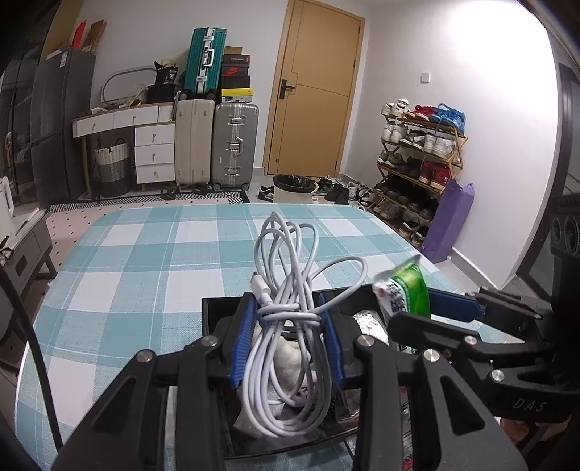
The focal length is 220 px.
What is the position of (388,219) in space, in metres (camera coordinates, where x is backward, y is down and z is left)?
(-1.645, -0.183, -0.801)

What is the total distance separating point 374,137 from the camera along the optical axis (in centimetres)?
196.5

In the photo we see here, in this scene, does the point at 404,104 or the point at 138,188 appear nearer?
the point at 404,104

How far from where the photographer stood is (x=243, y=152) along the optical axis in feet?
5.414

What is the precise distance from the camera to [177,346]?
0.599ft

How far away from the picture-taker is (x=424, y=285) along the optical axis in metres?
0.135

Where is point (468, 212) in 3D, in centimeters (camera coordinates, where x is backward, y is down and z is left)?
(-110.3, -19.7, -119.3)

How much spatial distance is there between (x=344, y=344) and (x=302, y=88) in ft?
7.898

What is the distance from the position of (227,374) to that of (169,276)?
0.244m

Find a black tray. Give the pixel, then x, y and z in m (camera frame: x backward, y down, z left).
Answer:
(211, 308), at (-0.157, 0.050, 0.058)

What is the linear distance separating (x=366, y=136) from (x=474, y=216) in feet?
4.759

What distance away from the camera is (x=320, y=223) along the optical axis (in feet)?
1.572

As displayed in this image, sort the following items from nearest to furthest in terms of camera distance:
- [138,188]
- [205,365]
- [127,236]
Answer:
[205,365] → [127,236] → [138,188]

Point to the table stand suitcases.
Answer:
(218, 145)

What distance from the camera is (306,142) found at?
88.35 inches

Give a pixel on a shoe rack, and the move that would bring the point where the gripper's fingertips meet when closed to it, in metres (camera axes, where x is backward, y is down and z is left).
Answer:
[417,163], offset (-1.225, -0.610, -0.940)

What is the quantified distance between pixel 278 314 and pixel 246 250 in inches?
10.12

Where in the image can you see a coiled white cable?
[293, 316]

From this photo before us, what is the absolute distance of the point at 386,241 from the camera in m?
0.450

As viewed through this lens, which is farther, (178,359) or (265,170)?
(265,170)

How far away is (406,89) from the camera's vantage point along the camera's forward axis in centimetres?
141.5
